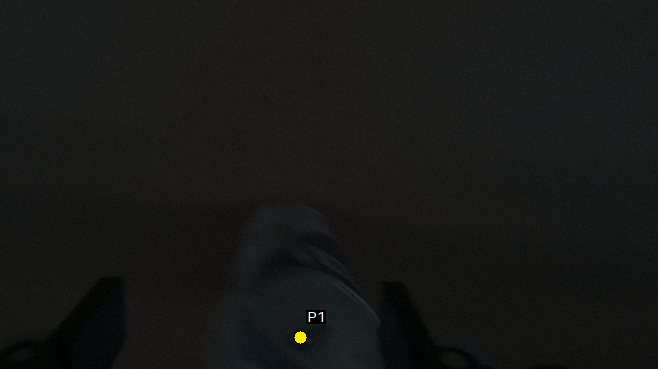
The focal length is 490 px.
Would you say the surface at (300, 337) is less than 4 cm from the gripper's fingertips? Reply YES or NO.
NO
